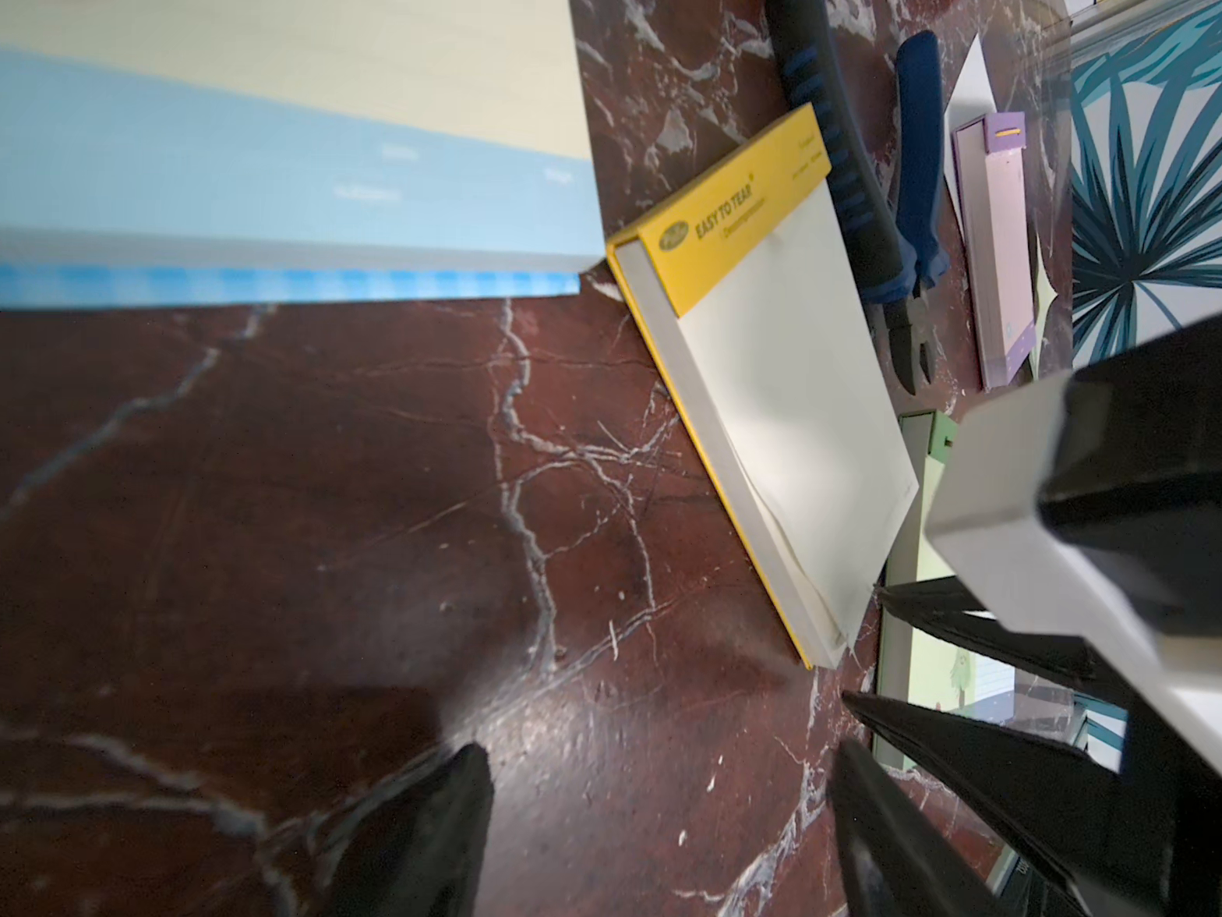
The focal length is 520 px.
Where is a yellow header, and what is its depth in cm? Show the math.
Position in the image: (719, 216)
Edges: (706, 174), (756, 245)
Apparent size = √((756 − 706)² + (245 − 174)²) = 87 px
True size ≈ 2.2 cm
Distance = focal length × true size / apparent size = 520 × 2.2 / 87 = 13.1 cm
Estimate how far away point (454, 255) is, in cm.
8.9
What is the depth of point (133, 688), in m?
0.071
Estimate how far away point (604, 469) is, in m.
0.126
